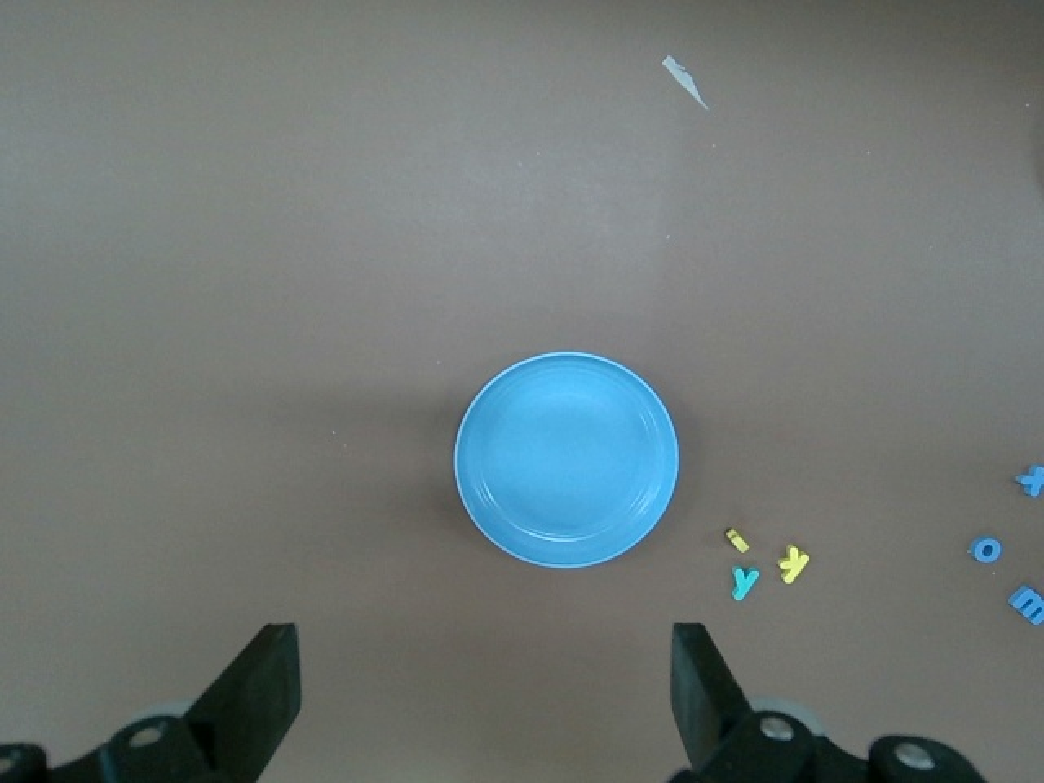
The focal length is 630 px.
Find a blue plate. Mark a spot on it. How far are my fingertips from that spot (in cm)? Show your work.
Where the fingertips would meet: at (487, 637), depth ≈ 16.4 cm
Blue plate: at (566, 441), depth ≈ 57.6 cm
Ahead = object depth - fingertip depth = 57.6 - 16.4 = 41.2 cm
Right of the fingertips ≈ 4.6 cm
Down from the fingertips ≈ -2.4 cm
Straight-line distance = sqrt(ahead^2 + right^2 + down^2) = sqrt(41.2^2 + 4.6^2 + (-2.4)^2) = 41.5 cm
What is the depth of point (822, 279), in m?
0.561
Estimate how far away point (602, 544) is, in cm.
58.3
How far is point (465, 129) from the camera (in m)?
0.535
